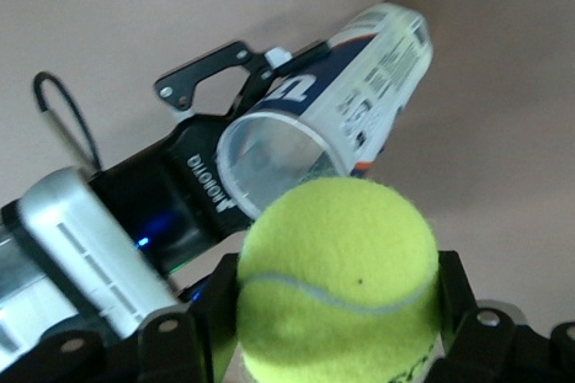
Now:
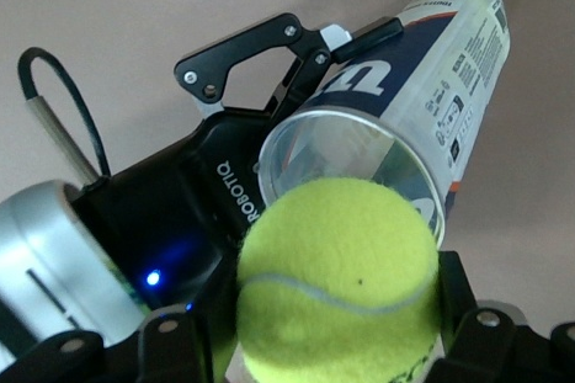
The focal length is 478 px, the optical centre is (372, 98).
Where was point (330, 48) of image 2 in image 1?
[274, 66]
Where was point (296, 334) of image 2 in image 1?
moved
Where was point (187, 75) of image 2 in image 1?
[164, 90]
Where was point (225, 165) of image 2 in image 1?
[196, 158]
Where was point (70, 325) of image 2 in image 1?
[88, 263]
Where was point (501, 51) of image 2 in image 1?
[419, 61]
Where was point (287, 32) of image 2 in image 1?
[239, 55]
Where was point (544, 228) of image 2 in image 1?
[478, 208]
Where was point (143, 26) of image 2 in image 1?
[124, 47]
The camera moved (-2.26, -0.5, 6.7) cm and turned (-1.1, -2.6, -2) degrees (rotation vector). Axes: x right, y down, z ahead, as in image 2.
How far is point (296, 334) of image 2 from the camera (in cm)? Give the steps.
Match in image 1: it moved, so can't triangulate
Estimated depth ≈ 11.5 cm
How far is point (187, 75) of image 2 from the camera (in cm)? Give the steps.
Match in image 1: (164, 90)
Lens distortion: small
With the camera's turn undone = (164, 90) rotated by (1.1, 2.6, 2) degrees = (190, 74)
Shift in x = 190 - 187 = 3 px, too small to triangulate
Estimated depth ≈ 20.1 cm
